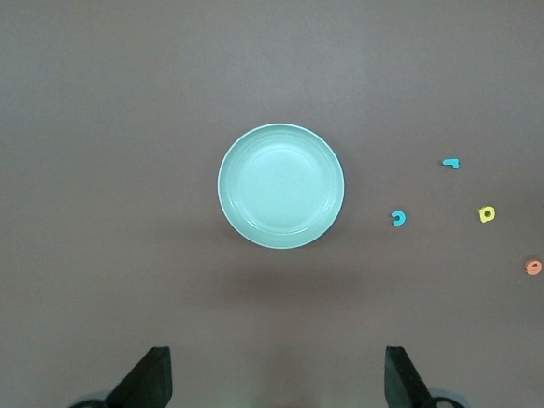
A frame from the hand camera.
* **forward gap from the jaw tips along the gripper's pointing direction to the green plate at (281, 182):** 0.430 m
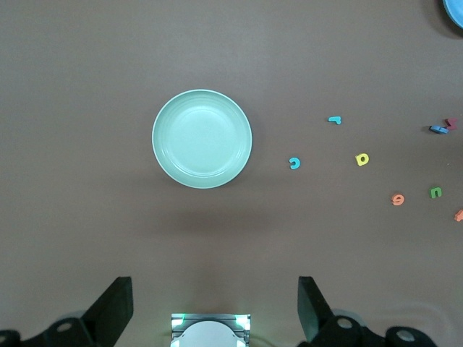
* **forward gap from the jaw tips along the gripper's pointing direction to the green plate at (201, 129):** 0.419 m
